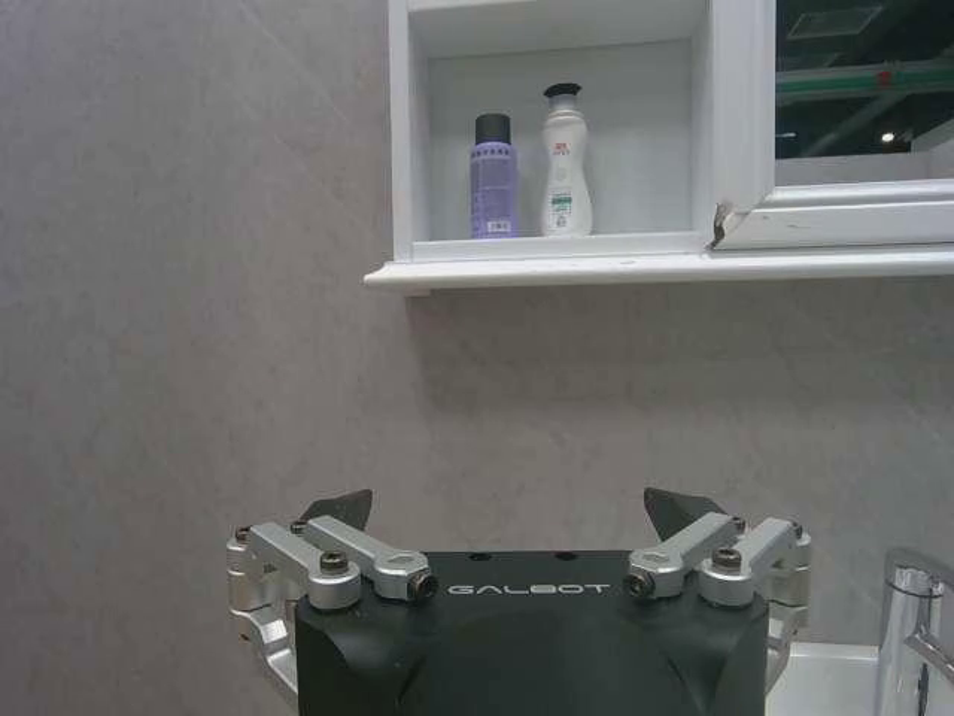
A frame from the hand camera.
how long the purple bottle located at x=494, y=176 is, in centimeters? It's 12.1 cm long.
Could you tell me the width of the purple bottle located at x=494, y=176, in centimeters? That'd be about 4.4 cm.
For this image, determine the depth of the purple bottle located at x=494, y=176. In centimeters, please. Estimated at 55.4 cm.
